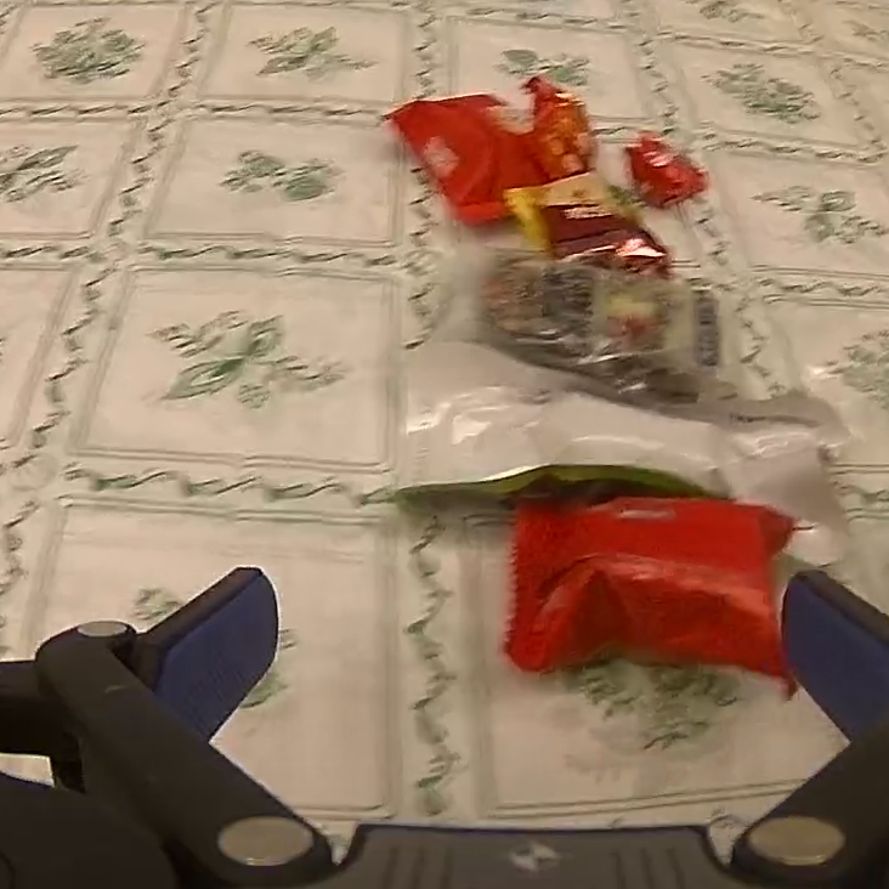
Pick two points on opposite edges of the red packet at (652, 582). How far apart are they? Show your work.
Real size ~ 3.5 cm
Opposite edges: (646, 661), (660, 497)
Size in pixels = sqrt((660 - 646)**2 + (661 - 497)**2) = 165 px
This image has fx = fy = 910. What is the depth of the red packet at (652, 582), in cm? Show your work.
Depth = focal length * real size / size in pixels = 910 * 3.5 / 165 = 19.3 cm
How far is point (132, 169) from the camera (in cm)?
29.4
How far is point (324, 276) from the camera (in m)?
0.271
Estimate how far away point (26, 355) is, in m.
0.231
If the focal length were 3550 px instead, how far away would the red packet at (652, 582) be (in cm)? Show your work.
Depth = focal length * real size / size in pixels = 3550 * 3.5 / 165 = 75.3 cm
